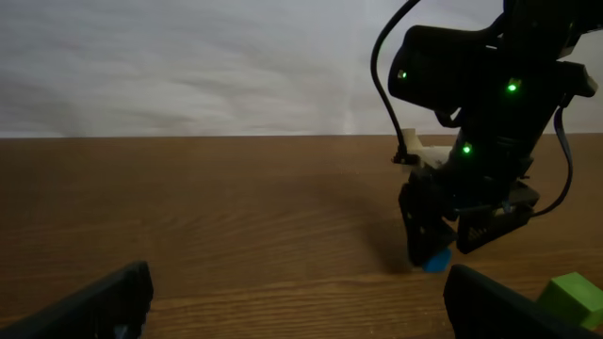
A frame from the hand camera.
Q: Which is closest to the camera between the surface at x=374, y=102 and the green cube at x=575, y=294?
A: The green cube at x=575, y=294.
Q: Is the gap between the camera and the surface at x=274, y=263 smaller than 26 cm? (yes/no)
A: No.
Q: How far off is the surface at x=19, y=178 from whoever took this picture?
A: 44.1 cm.
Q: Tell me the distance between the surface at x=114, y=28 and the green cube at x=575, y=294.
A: 65.0 cm.
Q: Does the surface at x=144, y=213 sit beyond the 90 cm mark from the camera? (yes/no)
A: No.
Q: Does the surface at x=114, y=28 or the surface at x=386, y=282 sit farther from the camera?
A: The surface at x=114, y=28.
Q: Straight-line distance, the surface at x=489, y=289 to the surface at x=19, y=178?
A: 58.0 cm.
